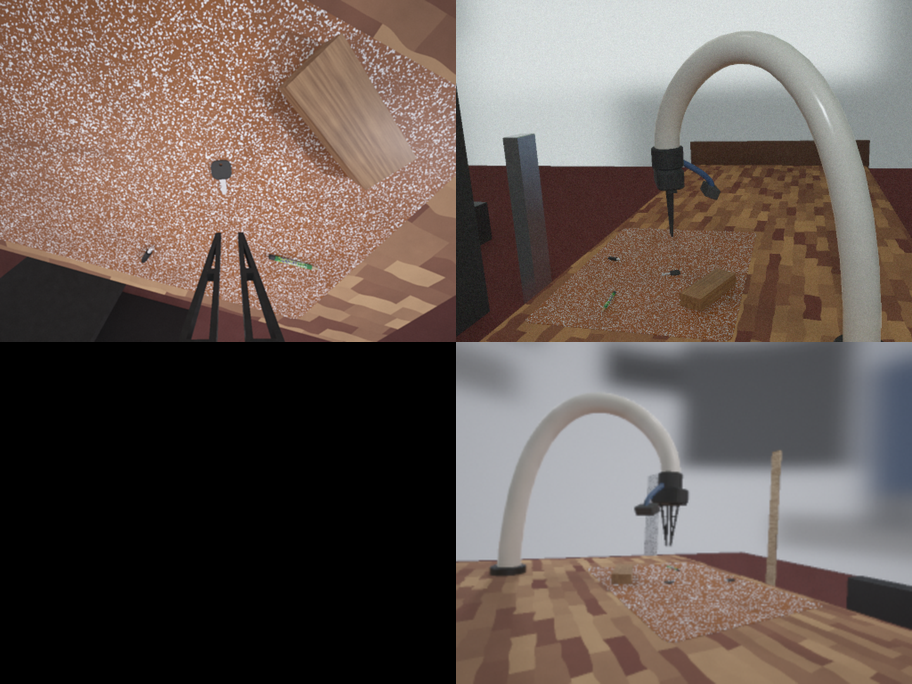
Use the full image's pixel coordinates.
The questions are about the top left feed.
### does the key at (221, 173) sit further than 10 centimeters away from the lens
yes

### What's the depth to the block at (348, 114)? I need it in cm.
around 15.1 centimeters

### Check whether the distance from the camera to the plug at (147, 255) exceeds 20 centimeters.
yes

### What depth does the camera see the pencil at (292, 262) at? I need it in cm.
around 26.2 centimeters

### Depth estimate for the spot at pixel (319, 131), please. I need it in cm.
around 16.0 centimeters

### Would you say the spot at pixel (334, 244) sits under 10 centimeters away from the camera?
no

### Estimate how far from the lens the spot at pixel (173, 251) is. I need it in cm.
around 26.8 centimeters

